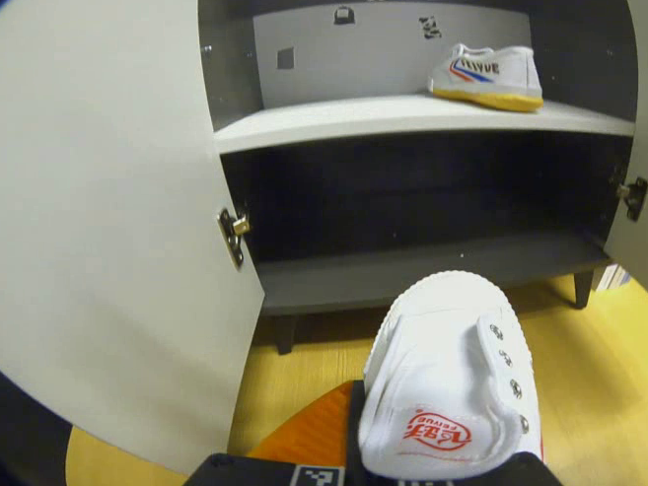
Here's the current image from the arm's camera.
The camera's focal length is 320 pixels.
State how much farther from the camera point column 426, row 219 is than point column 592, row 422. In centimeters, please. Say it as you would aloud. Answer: Twenty-six centimetres.
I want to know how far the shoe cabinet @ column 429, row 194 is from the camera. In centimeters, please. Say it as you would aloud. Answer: Fifty-three centimetres.
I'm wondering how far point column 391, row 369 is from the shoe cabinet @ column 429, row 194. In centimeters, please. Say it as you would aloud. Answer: Forty-seven centimetres.
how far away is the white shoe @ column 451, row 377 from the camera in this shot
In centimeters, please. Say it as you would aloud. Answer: Ten centimetres.
